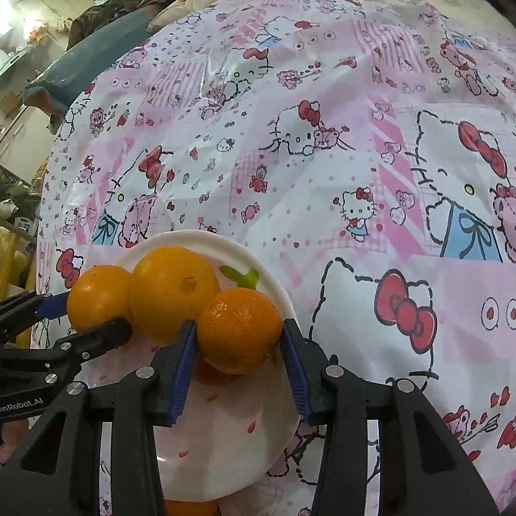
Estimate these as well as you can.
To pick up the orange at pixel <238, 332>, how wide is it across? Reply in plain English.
3.6 cm
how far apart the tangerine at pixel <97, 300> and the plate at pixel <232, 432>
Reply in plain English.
roughly 12.7 cm
